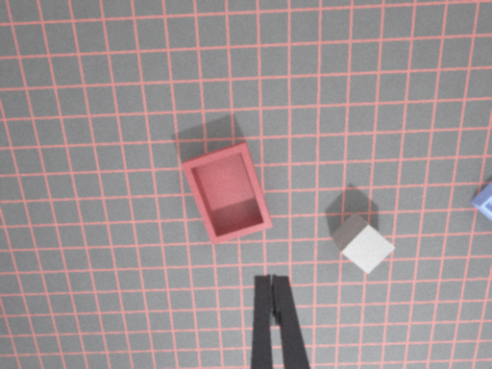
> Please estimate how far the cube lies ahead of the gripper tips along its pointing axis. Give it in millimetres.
155 millimetres
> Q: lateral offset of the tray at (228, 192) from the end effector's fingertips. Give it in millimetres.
Left: 41 millimetres
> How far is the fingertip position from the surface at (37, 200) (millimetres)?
334 millimetres
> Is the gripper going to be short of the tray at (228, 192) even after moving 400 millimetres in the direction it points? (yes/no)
No
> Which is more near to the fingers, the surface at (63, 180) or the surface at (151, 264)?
The surface at (151, 264)
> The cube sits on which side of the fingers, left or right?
Right
